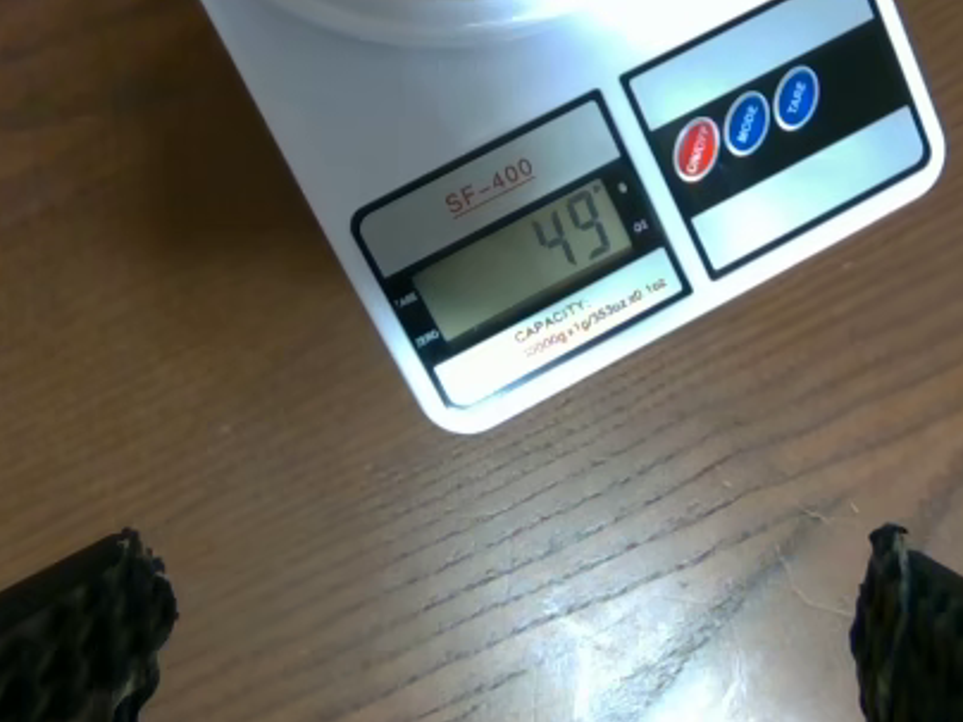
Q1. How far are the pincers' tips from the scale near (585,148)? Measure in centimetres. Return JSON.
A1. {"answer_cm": 11.9}

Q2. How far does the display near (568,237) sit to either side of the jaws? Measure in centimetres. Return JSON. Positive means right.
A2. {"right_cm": 1.3}

